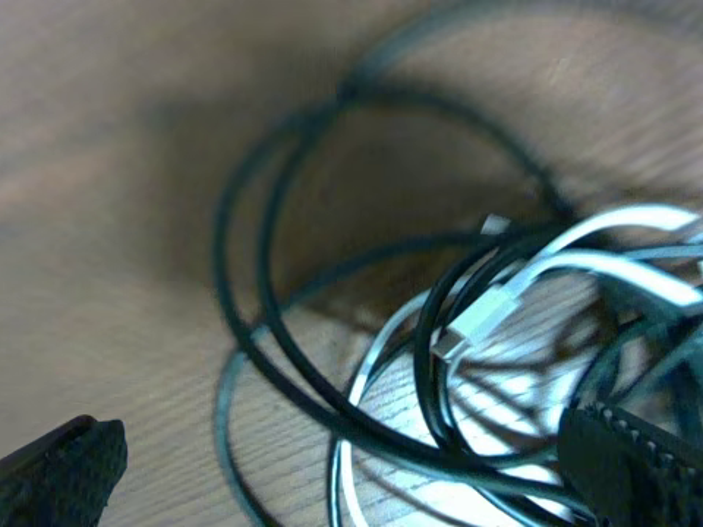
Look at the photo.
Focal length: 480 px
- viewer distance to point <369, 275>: 16.5 centimeters
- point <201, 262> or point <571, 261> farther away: point <201, 262>
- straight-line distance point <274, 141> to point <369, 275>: 5.8 centimeters
